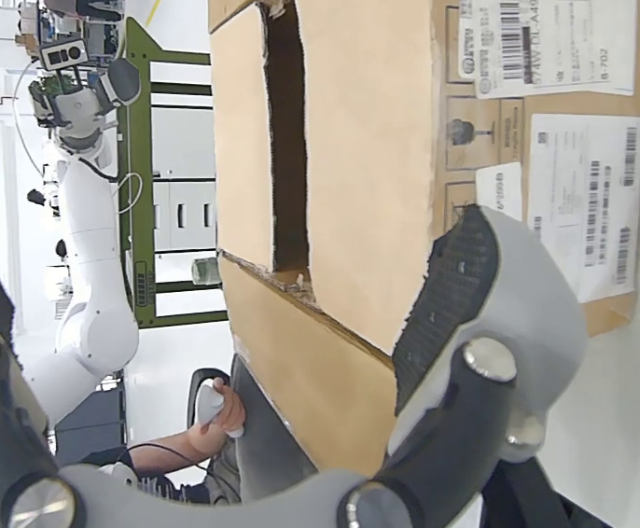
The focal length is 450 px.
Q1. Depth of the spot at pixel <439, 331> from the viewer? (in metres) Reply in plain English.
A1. The spot at pixel <439, 331> has a depth from the camera of 0.092 m.

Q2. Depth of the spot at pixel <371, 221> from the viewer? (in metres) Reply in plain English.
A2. The spot at pixel <371, 221> has a depth from the camera of 0.247 m.

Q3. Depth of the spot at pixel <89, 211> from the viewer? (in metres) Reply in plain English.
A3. The spot at pixel <89, 211> has a depth from the camera of 0.628 m.

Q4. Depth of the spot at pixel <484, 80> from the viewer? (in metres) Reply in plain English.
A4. The spot at pixel <484, 80> has a depth from the camera of 0.213 m.

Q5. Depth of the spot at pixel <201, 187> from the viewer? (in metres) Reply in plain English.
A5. The spot at pixel <201, 187> has a depth from the camera of 2.034 m.

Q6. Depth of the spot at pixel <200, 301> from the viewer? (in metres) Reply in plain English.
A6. The spot at pixel <200, 301> has a depth from the camera of 1.344 m.

